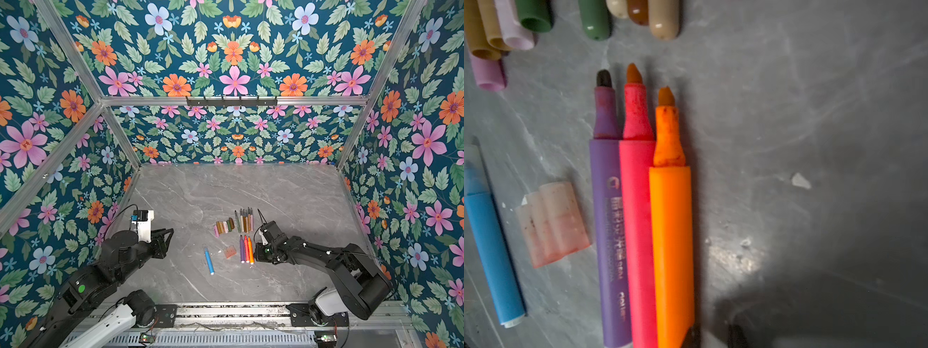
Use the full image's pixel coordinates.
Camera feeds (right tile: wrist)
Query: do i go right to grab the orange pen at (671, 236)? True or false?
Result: false
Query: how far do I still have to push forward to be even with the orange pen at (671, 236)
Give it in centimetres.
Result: ~1 centimetre
